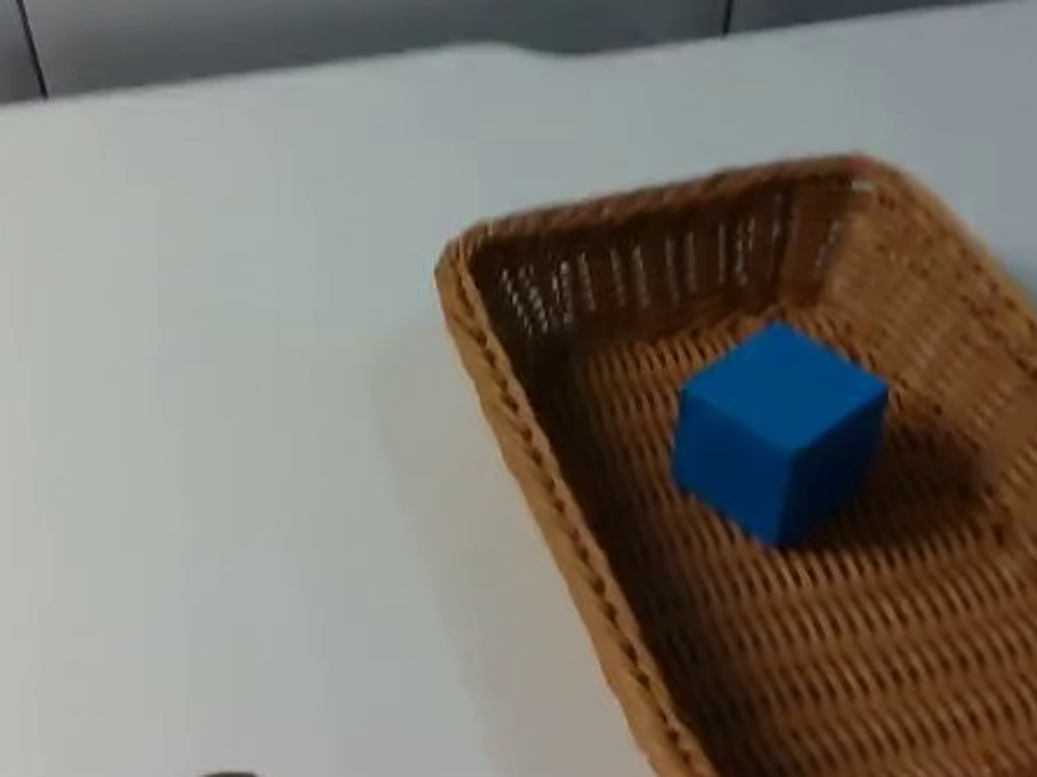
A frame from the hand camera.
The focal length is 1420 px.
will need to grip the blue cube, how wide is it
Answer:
Just about 7.6 centimetres.
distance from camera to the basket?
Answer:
Maybe 46.7 centimetres.
